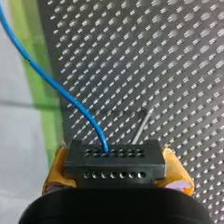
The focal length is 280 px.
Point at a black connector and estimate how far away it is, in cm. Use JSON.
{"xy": [114, 159], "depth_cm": 11.3}
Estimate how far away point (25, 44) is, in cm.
44.7
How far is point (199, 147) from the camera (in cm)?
42.5
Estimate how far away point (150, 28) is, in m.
0.372
